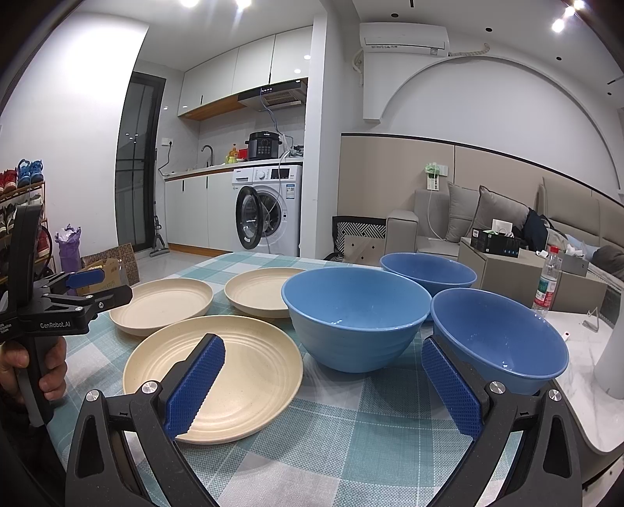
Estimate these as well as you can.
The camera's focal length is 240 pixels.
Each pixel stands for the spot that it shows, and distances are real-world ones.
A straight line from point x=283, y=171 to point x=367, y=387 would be one hundred seventy centimetres long.
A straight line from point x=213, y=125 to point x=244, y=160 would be one hundred five centimetres long.
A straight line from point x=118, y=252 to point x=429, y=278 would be two hundred centimetres long.
